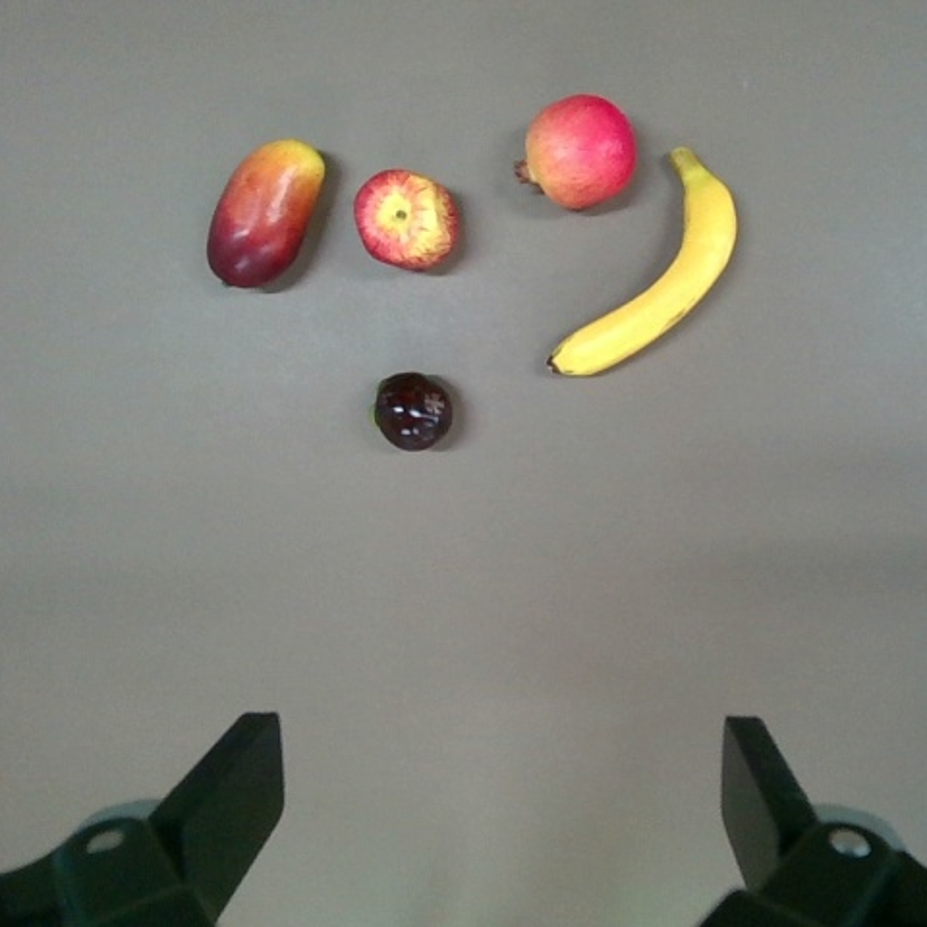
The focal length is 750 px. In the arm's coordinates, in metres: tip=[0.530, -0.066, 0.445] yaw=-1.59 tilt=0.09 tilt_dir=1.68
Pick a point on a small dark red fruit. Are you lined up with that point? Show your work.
Small dark red fruit: pixel (412, 404)
Where the gripper would land: (585, 492)
Gap right in the image ≈ -0.127 m
Gap up in the image ≈ 0.075 m
Image right, in the arm's axes = (cos(yaw), sin(yaw)) = (cos(-1.59), sin(-1.59)) = (-0.019, -1.000)
Image up, in the arm's axes = (-sin(yaw), cos(yaw)) = (1.000, -0.019)
Move = gap right × image right + gap up × image up = -0.127 × (-0.019, -1.000) + 0.075 × (1.000, -0.019) = (0.077, 0.126) m
New position = tip + move = (0.530, -0.066) + (0.077, 0.126) = (0.607, 0.060) m
Distance to move = √(0.077² + 0.126²) = 0.148 m
Lined up (within 0.02 m)? 0.148 ≥ 0.02, so no
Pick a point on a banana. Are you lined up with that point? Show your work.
Banana: pixel (640, 323)
Where the gripper would land: (585, 492)
Gap right in the image ≈ 0.043 m
Gap up in the image ≈ 0.131 m
Image right, in the arm's axes = (cos(yaw), sin(yaw)) = (cos(-1.59), sin(-1.59)) = (-0.019, -1.000)
Image up, in the arm's axes = (-sin(yaw), cos(yaw)) = (1.000, -0.019)
Move = gap right × image right + gap up × image up = 0.043 × (-0.019, -1.000) + 0.131 × (1.000, -0.019) = (0.130, -0.045) m
New position = tip + move = (0.530, -0.066) + (0.130, -0.045) = (0.660, -0.111) m
Distance to move = √(0.130² + (-0.045)²) = 0.138 m
Lined up (within 0.02 m)? 0.138 ≥ 0.02, so no
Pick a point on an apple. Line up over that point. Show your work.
Apple: pixel (408, 221)
Where the gripper would land: (585, 492)
Gap right in the image ≈ -0.120 m
Gap up in the image ≈ 0.205 m
Image right, in the arm's axes = (cos(yaw), sin(yaw)) = (cos(-1.59), sin(-1.59)) = (-0.019, -1.000)
Image up, in the arm's axes = (-sin(yaw), cos(yaw)) = (1.000, -0.019)
Move = gap right × image right + gap up × image up = -0.120 × (-0.019, -1.000) + 0.205 × (1.000, -0.019) = (0.207, 0.116) m
New position = tip + move = (0.530, -0.066) + (0.207, 0.116) = (0.737, 0.050) m
Distance to move = √(0.207² + 0.116²) = 0.237 m
Lined up already (within 0.02 m)? 0.237 ≥ 0.02, so no
